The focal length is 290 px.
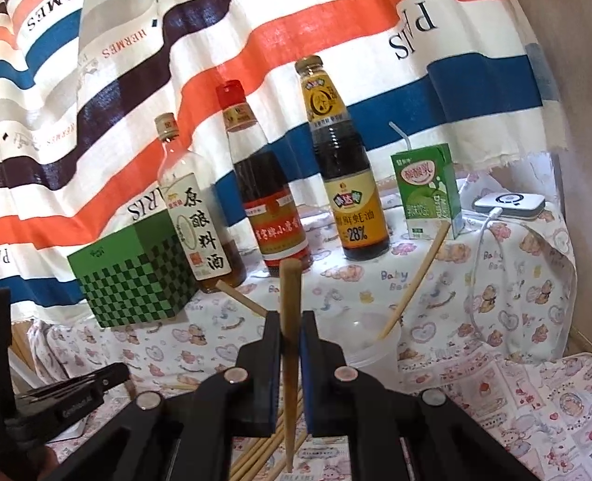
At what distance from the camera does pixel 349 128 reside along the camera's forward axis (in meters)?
0.289

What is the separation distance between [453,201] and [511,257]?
101 mm

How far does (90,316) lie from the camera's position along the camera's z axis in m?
0.437

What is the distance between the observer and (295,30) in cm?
28.0

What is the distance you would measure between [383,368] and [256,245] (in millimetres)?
236

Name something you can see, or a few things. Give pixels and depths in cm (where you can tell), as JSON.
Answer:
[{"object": "patterned cloth", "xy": [524, 420]}, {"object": "translucent cup", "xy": [377, 346], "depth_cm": 23.9}]

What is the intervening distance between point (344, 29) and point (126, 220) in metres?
0.470

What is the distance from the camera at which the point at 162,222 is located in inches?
14.25

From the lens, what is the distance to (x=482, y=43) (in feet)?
0.663

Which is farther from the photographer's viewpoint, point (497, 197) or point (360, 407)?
point (497, 197)

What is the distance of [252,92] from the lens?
0.349 m

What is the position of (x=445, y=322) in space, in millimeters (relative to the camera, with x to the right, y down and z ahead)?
(188, 102, 313)

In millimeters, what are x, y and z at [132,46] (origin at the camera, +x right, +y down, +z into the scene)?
(-263, -319, 328)

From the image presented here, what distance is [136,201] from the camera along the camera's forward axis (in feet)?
1.473

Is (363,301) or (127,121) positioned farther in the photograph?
(127,121)

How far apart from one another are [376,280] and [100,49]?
518 millimetres

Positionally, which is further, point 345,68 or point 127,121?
point 127,121

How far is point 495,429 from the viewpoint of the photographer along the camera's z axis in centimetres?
17.5
